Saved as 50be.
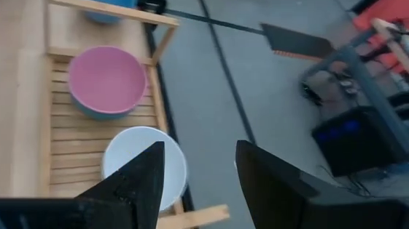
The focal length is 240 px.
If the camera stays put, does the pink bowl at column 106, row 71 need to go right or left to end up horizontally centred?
right
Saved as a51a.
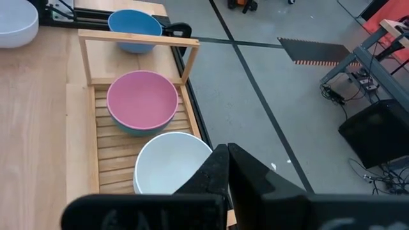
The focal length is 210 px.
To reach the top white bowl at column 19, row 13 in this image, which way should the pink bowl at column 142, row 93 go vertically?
up
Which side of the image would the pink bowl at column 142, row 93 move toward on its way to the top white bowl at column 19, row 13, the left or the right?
left
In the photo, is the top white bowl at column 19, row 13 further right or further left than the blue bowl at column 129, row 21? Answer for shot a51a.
left
